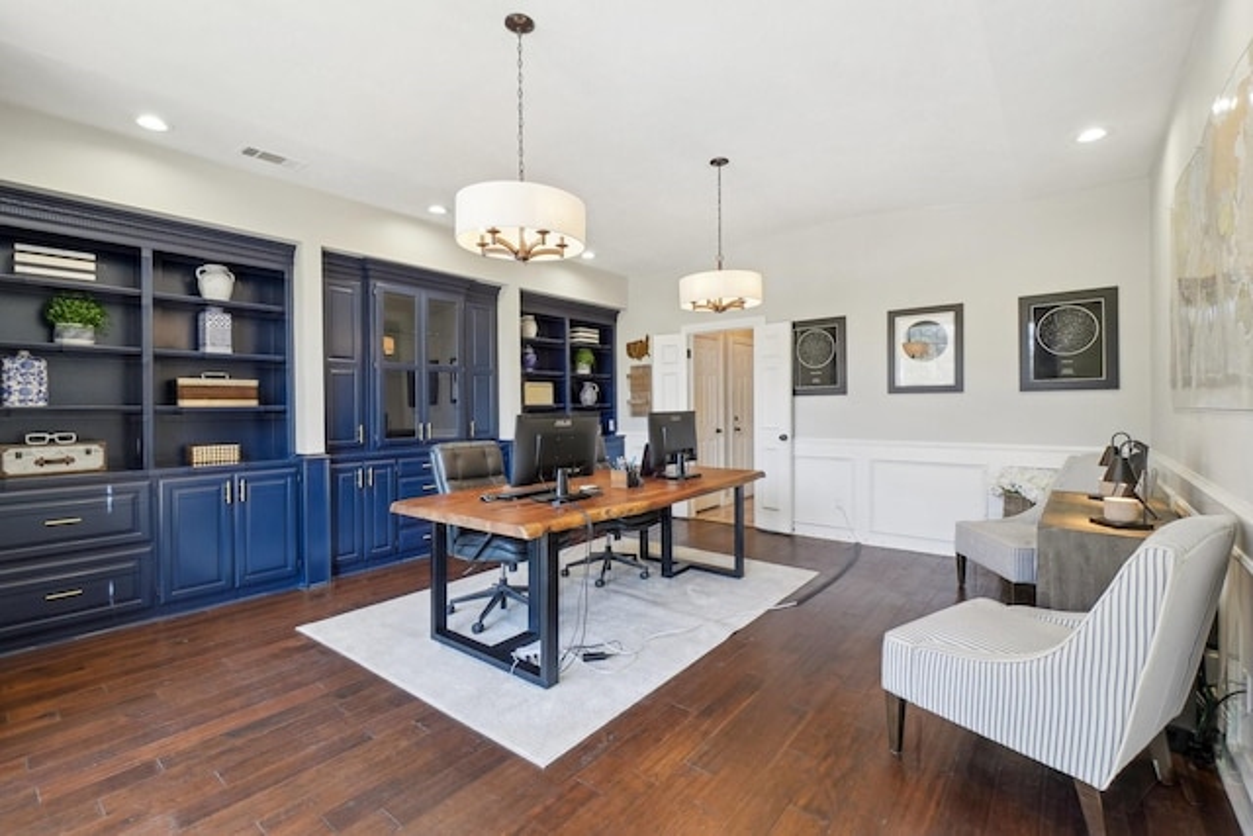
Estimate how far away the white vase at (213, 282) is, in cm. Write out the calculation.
Edge pixels: (196, 281), (235, 281)
Actual span: about 25.4 cm
Apparent span = 235 - 196 = 39 px
Focal length: about 590 px
Depth = focal length * actual span / apparent span = 590 * 25.4 / 39 = 384.3 cm
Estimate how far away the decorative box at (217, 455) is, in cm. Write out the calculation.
Edge pixels: (187, 456), (241, 453)
Actual span: about 35.3 cm
Apparent span = sqrt((241 - 187)^2 + (456 - 453)^2) = 54 px
Depth = focal length * actual span / apparent span = 590 * 35.3 / 54 = 385.7 cm
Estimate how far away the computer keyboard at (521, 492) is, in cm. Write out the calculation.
Edge pixels: (481, 500), (552, 487)
Actual span: about 39.0 cm
Apparent span = sqrt((552 - 481)^2 + (500 - 487)^2) = 72 px
Depth = focal length * actual span / apparent span = 590 * 39.0 / 72 = 319.6 cm
